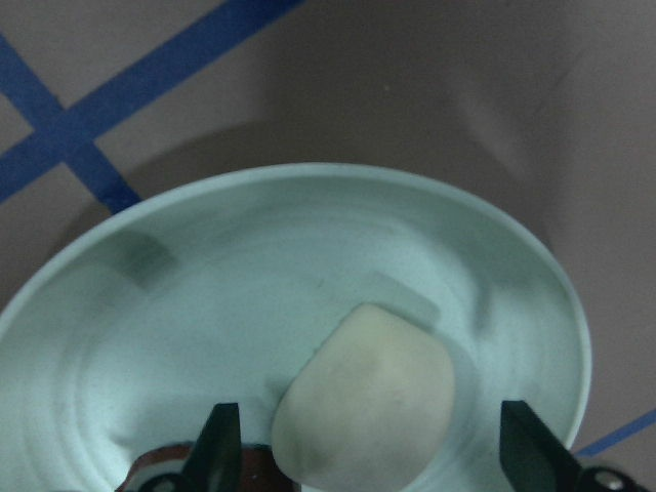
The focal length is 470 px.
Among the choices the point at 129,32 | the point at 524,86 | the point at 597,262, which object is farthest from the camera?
the point at 597,262

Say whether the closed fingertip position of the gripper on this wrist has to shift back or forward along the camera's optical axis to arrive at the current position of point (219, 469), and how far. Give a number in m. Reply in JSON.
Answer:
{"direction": "back", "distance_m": 0.040}

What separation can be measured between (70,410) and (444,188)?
0.139m

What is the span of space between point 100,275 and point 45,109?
0.045 meters

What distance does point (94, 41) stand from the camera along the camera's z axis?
4.62 inches

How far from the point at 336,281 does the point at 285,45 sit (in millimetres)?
73

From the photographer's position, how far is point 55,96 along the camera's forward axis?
0.397 feet

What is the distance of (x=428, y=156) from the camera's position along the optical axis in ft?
0.478

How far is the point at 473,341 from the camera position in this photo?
7.00 inches

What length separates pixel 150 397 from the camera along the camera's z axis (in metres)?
0.163

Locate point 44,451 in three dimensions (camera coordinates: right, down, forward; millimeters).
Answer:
(-95, 68, 155)

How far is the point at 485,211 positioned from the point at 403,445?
7.5 centimetres

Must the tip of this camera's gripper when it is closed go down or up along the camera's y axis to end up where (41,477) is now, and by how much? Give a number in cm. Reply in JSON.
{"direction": "down", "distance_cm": 1.9}

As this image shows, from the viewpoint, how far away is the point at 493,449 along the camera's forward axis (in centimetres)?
19.5

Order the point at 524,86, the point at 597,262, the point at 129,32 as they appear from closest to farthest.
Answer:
the point at 129,32 < the point at 524,86 < the point at 597,262

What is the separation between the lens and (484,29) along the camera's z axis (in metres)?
0.132

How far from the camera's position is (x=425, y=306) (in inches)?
6.59

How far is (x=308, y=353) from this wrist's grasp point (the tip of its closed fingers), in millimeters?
30

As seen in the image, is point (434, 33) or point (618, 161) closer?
point (434, 33)

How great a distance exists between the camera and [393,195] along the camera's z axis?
5.14 inches

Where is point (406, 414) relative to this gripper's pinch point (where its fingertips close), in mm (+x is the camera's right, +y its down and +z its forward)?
(10, -7, -17)

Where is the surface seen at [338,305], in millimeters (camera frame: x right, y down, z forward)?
(2, 21, 161)

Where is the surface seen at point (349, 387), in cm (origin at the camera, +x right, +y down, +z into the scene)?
(0.5, 4.4, 14.7)

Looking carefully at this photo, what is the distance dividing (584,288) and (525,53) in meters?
0.093

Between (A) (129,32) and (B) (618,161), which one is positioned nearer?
(A) (129,32)
